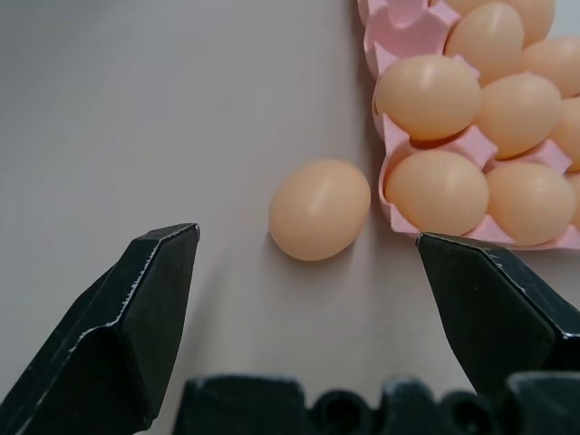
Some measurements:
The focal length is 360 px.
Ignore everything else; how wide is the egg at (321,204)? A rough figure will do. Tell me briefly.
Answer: 0.05 m or so.
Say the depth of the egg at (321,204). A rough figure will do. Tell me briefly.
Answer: Approximately 0.14 m.
